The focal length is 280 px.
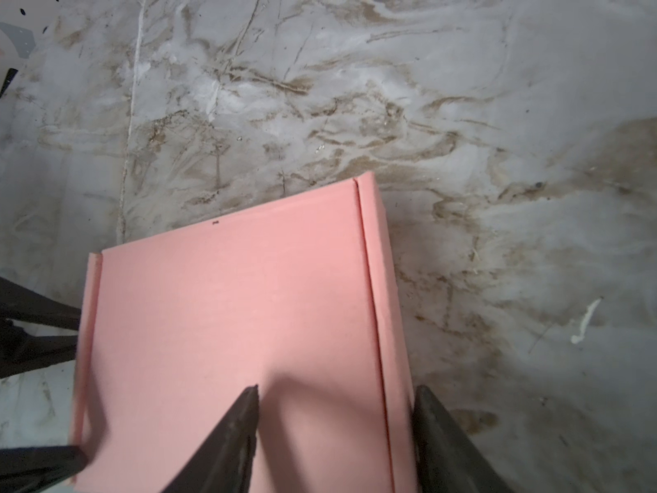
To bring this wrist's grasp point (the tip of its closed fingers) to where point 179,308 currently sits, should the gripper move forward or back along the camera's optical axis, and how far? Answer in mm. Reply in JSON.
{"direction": "forward", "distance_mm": 27}

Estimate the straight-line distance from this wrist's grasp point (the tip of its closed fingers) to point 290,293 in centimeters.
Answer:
3.8

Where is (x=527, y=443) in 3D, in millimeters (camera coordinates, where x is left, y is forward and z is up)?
(-73, 100, -68)

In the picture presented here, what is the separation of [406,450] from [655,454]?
0.085 meters

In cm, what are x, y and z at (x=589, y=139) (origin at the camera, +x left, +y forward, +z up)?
(-11.0, 11.3, 4.2)

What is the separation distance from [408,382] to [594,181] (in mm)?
108

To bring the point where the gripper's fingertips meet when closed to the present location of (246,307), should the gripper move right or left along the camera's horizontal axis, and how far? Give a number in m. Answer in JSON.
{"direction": "left", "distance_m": 0.034}

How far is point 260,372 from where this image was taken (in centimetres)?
10.1

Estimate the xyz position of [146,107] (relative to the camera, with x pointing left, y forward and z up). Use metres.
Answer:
(0.157, 0.242, 0.113)

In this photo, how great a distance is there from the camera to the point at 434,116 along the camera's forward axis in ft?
0.463

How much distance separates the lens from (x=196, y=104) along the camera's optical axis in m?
0.217

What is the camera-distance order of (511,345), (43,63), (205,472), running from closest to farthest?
(205,472)
(511,345)
(43,63)

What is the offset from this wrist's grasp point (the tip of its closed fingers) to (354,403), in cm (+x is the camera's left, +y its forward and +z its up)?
(-0.7, -0.7, 0.3)

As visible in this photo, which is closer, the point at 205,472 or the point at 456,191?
the point at 205,472

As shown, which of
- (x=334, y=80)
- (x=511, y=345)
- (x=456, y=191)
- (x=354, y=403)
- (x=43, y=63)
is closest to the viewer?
(x=354, y=403)

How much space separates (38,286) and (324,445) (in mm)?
293

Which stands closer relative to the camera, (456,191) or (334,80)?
(456,191)

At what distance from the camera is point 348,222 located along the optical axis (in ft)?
0.332

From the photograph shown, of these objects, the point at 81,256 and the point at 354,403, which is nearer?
the point at 354,403

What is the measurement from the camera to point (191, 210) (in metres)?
0.194

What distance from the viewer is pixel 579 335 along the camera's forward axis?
0.331ft

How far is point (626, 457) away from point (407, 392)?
0.256ft

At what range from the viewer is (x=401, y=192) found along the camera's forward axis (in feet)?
0.457

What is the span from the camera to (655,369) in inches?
3.60

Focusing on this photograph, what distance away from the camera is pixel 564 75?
0.122 meters

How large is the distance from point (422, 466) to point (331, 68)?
0.192m

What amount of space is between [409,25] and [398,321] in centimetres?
16.1
